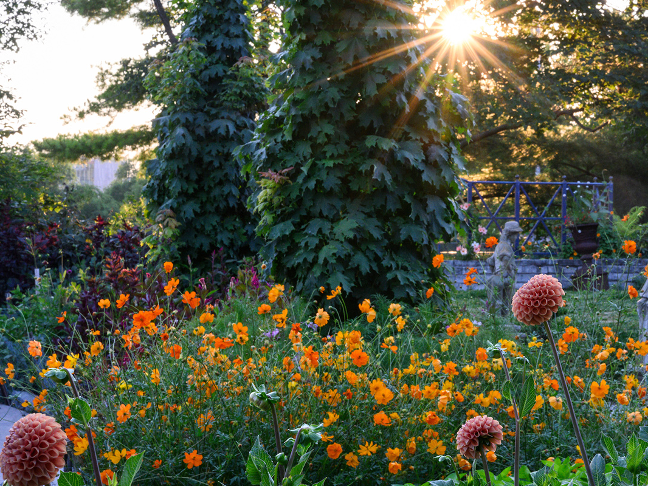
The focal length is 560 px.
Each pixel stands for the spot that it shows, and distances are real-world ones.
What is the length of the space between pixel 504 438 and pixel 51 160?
17.0m

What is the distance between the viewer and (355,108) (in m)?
4.48

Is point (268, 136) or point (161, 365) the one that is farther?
point (268, 136)

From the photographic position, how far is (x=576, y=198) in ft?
39.1

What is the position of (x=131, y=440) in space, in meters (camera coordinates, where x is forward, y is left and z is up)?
(2.19, 0.74, -0.77)

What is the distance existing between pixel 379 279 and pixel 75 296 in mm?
2803

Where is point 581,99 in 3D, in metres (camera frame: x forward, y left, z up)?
(16.01, -7.41, 4.13)

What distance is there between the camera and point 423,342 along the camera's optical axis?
3.48 metres

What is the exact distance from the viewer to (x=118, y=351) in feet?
10.9

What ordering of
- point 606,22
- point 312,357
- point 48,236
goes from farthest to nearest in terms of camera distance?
point 606,22
point 48,236
point 312,357

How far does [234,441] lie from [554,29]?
17.5 meters

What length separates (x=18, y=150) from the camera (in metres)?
12.6

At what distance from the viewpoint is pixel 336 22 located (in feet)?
14.9

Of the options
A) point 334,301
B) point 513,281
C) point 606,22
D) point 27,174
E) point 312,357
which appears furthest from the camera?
point 606,22

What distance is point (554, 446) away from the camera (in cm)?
241

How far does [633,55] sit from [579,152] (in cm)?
402

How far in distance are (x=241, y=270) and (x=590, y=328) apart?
348 centimetres

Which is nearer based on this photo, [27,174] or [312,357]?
[312,357]

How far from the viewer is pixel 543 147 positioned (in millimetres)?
17350

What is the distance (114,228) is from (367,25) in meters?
7.07

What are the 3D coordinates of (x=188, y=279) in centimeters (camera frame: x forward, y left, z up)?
(699, 167, -45)

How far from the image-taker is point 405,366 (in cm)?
323

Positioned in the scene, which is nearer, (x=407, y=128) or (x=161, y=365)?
(x=161, y=365)
